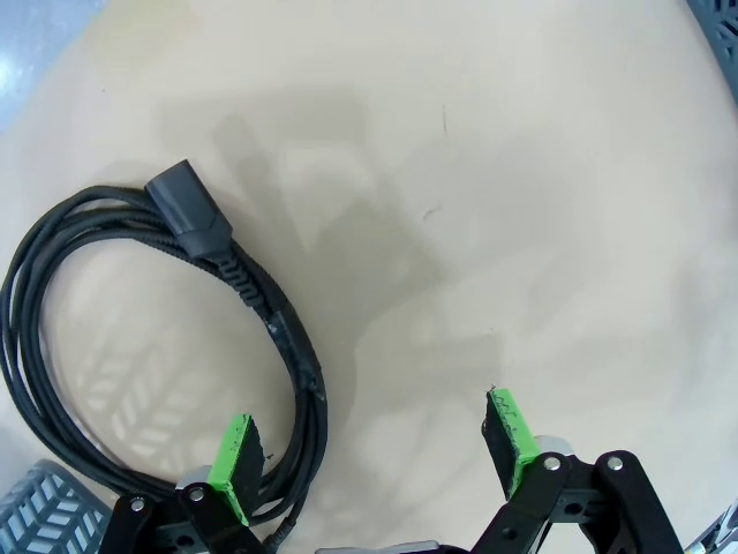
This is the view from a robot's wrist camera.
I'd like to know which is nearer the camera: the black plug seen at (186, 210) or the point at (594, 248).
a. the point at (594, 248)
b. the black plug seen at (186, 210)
b
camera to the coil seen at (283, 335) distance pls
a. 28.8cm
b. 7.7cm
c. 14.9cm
c
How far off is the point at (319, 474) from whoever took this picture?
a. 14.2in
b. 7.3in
b
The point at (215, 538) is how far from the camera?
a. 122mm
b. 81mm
b
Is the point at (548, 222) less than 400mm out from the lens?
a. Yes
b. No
a
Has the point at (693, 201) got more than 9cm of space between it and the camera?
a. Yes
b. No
a
